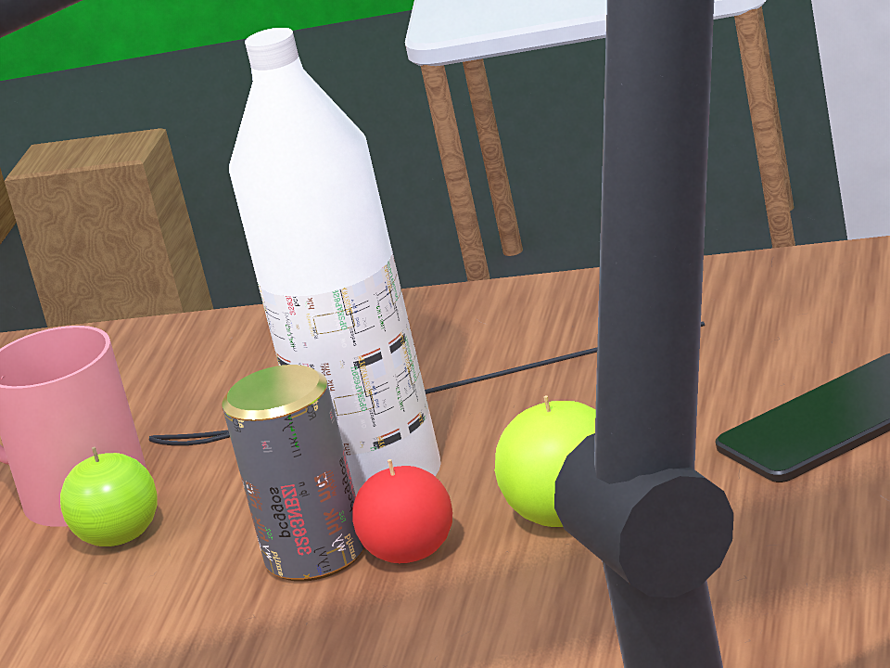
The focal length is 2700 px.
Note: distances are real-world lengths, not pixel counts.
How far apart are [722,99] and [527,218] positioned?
1.450 feet

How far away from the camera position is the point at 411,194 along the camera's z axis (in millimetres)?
4040

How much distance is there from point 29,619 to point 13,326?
7.309ft

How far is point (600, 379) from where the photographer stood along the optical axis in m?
1.307

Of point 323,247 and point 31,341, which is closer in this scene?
point 323,247

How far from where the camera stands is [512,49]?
3.219m

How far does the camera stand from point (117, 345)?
2.059 meters

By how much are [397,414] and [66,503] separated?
0.733 feet

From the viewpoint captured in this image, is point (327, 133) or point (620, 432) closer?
point (620, 432)

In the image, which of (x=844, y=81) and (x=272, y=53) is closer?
(x=272, y=53)

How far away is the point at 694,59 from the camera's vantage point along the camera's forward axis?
48.86 inches

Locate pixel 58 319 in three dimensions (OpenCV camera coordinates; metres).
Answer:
(-0.487, -0.018, 3.406)

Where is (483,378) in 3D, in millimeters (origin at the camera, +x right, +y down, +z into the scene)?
(27, 31, 1878)

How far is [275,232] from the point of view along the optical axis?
1670mm

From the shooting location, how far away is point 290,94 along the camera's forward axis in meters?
1.653

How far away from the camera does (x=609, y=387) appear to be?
1301 mm

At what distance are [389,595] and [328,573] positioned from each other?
0.050 meters
